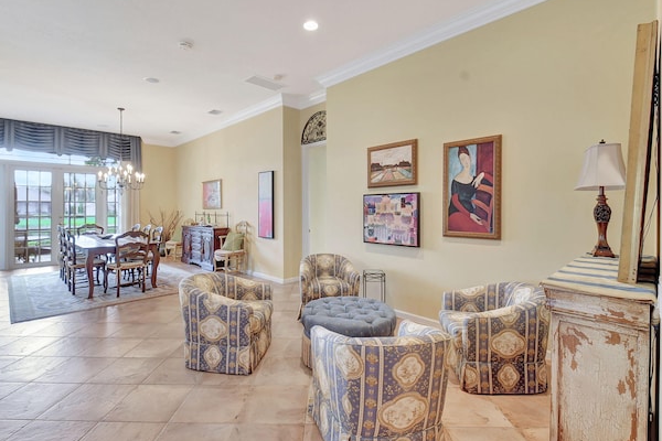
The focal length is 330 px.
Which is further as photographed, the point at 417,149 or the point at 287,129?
the point at 287,129

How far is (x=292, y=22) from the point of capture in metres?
3.49

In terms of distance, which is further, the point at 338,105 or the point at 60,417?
the point at 338,105

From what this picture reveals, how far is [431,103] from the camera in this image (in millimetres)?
3706

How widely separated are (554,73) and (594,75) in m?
0.29

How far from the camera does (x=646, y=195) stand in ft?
4.07

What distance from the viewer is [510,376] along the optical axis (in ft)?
7.96

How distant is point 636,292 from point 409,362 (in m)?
0.89

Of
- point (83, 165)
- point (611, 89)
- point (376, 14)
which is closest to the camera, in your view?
point (611, 89)

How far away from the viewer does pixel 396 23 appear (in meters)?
3.53

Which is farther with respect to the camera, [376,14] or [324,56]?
[324,56]

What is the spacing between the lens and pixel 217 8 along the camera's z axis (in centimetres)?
321

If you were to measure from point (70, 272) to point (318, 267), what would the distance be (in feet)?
14.4

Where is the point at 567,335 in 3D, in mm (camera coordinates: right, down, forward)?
(932, 455, 1319)

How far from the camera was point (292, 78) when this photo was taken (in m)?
5.02

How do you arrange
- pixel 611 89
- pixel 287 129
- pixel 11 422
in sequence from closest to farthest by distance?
pixel 11 422 < pixel 611 89 < pixel 287 129

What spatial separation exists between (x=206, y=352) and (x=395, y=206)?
2.56 m

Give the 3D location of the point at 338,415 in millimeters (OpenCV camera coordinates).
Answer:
(35, 985, 1675)

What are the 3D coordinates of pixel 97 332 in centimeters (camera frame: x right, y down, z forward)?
(-259, 124, 364)

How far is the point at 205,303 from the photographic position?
8.68ft

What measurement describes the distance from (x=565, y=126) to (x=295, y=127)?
4.22 m

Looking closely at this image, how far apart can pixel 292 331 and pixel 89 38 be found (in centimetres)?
402

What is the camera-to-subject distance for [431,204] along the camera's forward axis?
373 centimetres
